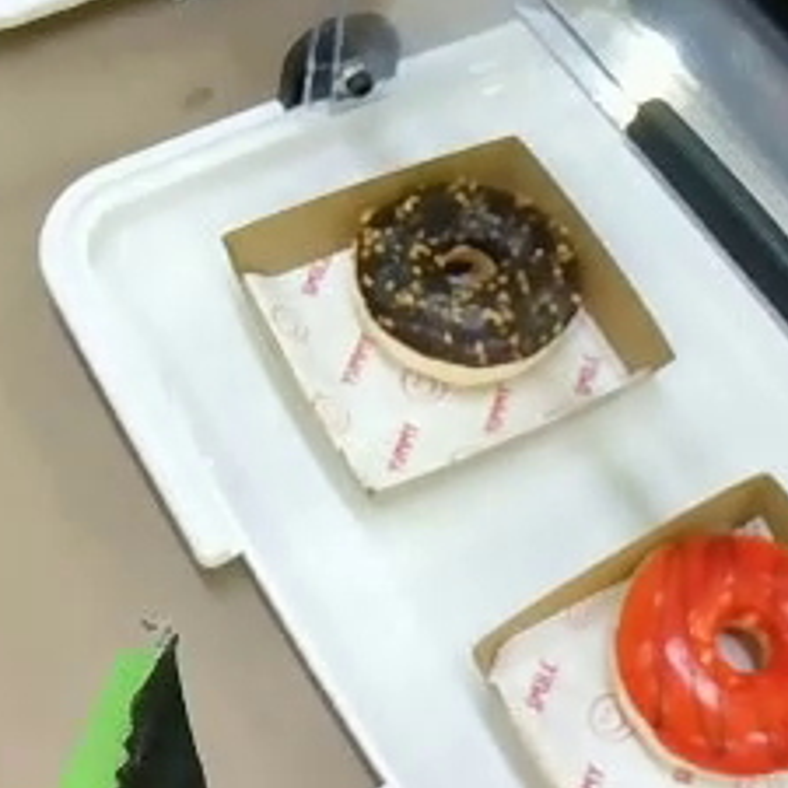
Planning a pinch grasp: is the chocolate donut at (464, 271) narrower than the 20 cm finger gap? (Y/N) -> Y.
What depth does the camera see the chocolate donut at (464, 271) at? -> Approximately 52.3 cm.
